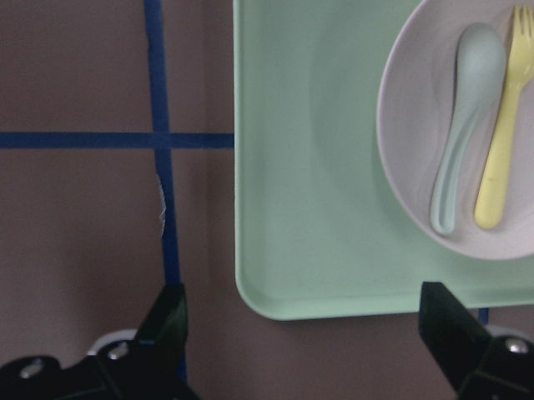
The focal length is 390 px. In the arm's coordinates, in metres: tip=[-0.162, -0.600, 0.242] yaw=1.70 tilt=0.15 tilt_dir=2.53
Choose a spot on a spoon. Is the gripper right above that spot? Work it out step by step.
Spoon: pixel (481, 56)
Spot straight below the gripper: (279, 242)
Error right in the image ≈ 0.124 m
Error up in the image ≈ 0.117 m
Image right, in the arm's axes = (cos(yaw), sin(yaw)) = (cos(1.70), sin(1.70)) = (-0.129, 0.992)
Image up, in the arm's axes = (-sin(yaw), cos(yaw)) = (-0.992, -0.129)
Move = error right * image right + error up * image up = 0.124 * (-0.129, 0.992) + 0.117 * (-0.992, -0.129) = (-0.132, 0.108) m
Goal = tip + move = (-0.162, -0.600) + (-0.132, 0.108) = (-0.294, -0.492) m
Length of the move = sqrt((-0.132)^2 + 0.108^2) = 0.171 m
Lined up (within 0.02 m)? 0.171 >= 0.02, so no
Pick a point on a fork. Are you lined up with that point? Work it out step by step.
Fork: pixel (520, 70)
Spot straight below the gripper: (279, 242)
Error right in the image ≈ 0.155 m
Error up in the image ≈ 0.110 m
Image right, in the arm's axes = (cos(yaw), sin(yaw)) = (cos(1.70), sin(1.70)) = (-0.129, 0.992)
Image up, in the arm's axes = (-sin(yaw), cos(yaw)) = (-0.992, -0.129)
Move = error right * image right + error up * image up = 0.155 * (-0.129, 0.992) + 0.110 * (-0.992, -0.129) = (-0.129, 0.140) m
Goal = tip + move = (-0.162, -0.600) + (-0.129, 0.140) = (-0.291, -0.460) m
Length of the move = sqrt((-0.129)^2 + 0.140^2) = 0.190 m
Lined up (within 0.02 m)? 0.190 >= 0.02, so no
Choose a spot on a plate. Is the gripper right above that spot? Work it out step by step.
Plate: pixel (415, 97)
Spot straight below the gripper: (279, 242)
Error right in the image ≈ 0.086 m
Error up in the image ≈ 0.092 m
Image right, in the arm's axes = (cos(yaw), sin(yaw)) = (cos(1.70), sin(1.70)) = (-0.129, 0.992)
Image up, in the arm's axes = (-sin(yaw), cos(yaw)) = (-0.992, -0.129)
Move = error right * image right + error up * image up = 0.086 * (-0.129, 0.992) + 0.092 * (-0.992, -0.129) = (-0.102, 0.073) m
Goal = tip + move = (-0.162, -0.600) + (-0.102, 0.073) = (-0.264, -0.527) m
Length of the move = sqrt((-0.102)^2 + 0.073^2) = 0.125 m
Lined up (within 0.02 m)? 0.125 >= 0.02, so no
